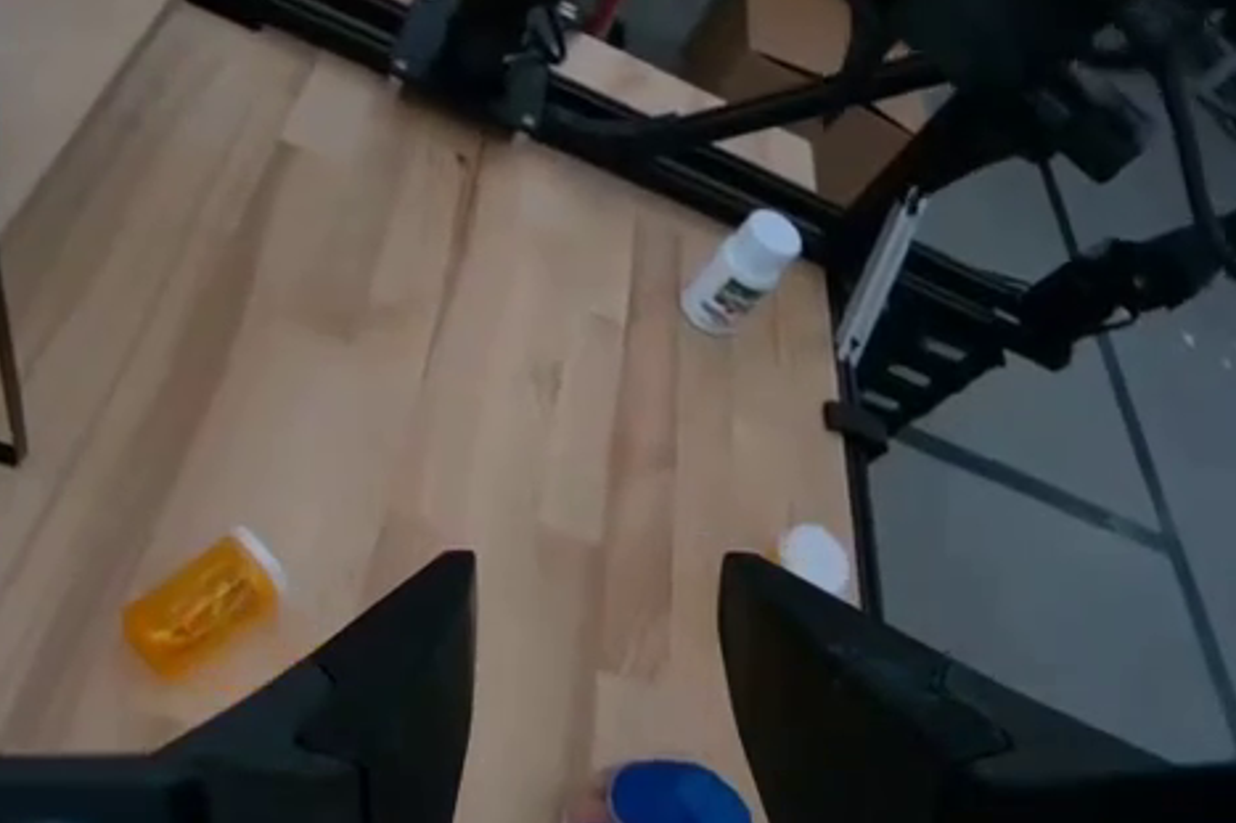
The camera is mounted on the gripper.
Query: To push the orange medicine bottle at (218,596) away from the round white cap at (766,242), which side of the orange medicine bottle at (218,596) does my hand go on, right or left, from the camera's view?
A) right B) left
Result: A) right
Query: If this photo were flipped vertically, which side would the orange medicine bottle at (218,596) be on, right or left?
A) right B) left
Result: B) left
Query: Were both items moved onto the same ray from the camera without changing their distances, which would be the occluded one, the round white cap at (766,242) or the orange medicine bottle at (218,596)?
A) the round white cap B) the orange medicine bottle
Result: A) the round white cap
